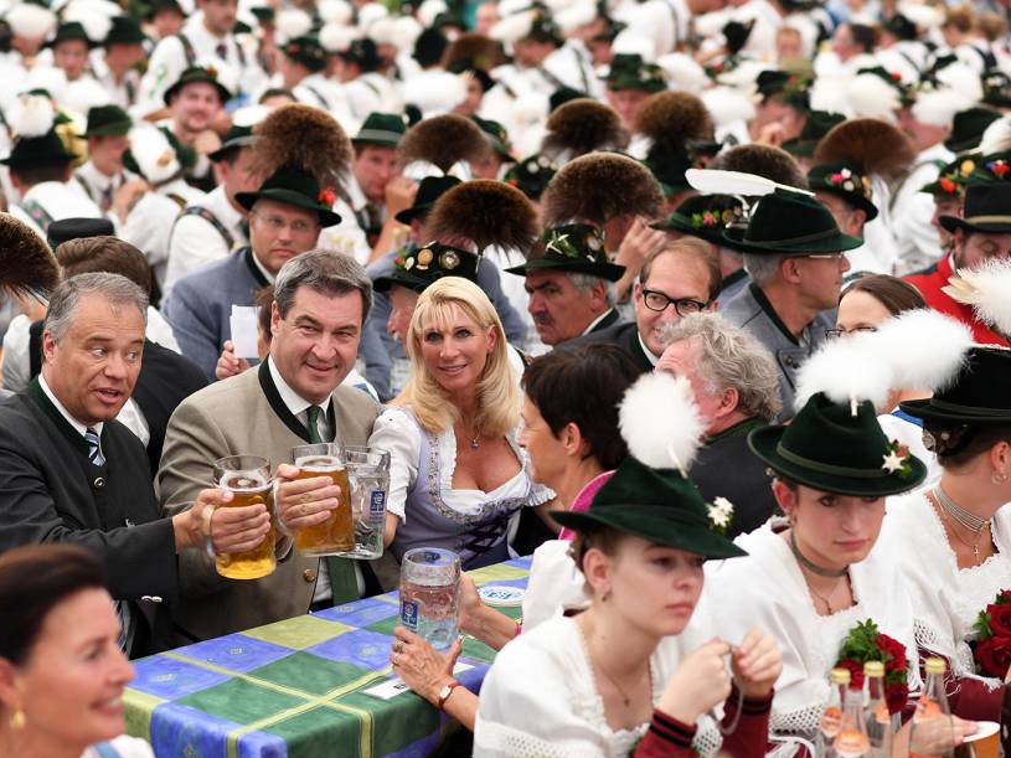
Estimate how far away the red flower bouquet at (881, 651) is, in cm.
349.9
